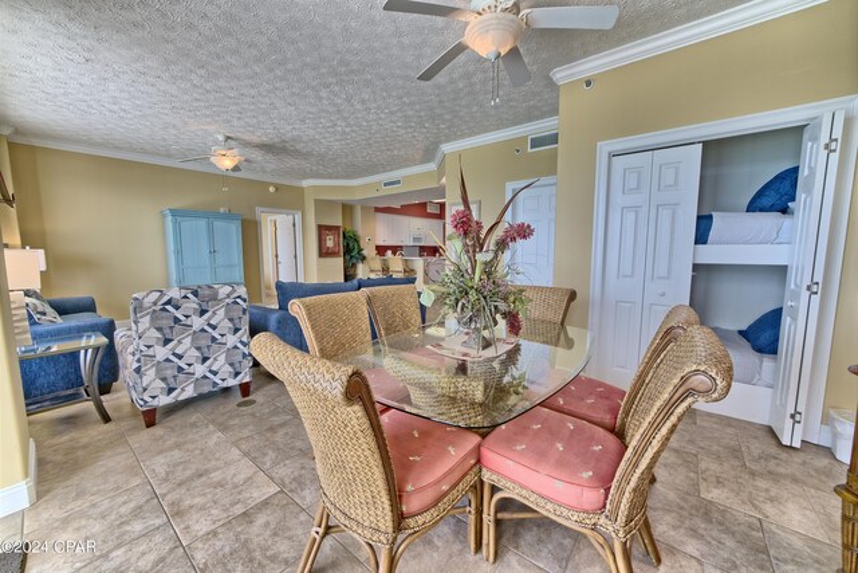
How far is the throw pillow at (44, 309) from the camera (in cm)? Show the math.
Edges: (26, 296), (52, 323)
Actual span ≈ 34.0 cm
Span in pixels = √((52 - 26)² + (323 - 296)²) = 37 px
Focal length ≈ 330 px
Depth = focal length × actual span / span in pixels = 330 × 34.0 / 37 = 303.2 cm
